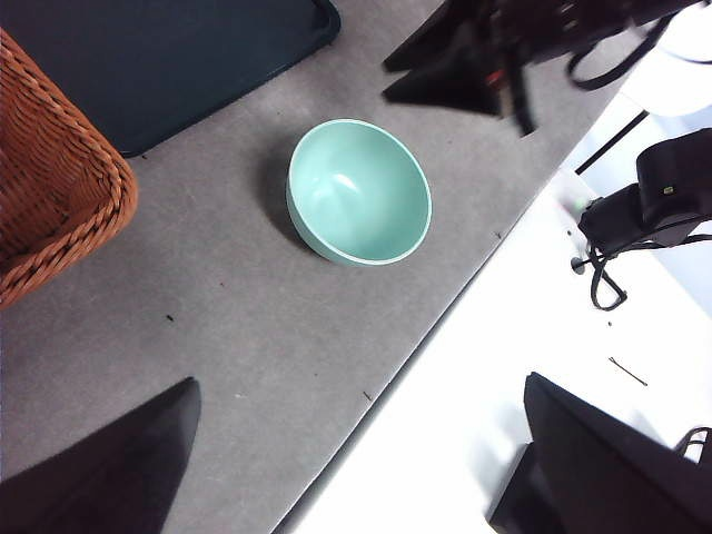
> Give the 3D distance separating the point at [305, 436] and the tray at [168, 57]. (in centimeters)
The distance is about 31.3cm.
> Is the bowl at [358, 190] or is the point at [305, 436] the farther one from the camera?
Probably the bowl at [358, 190].
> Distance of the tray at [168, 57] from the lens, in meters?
The depth is 0.404m.
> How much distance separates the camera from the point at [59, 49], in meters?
Roughly 0.367m from the viewpoint.
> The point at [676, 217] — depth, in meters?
Looks like 0.445m.
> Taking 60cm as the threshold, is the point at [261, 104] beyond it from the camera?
nope
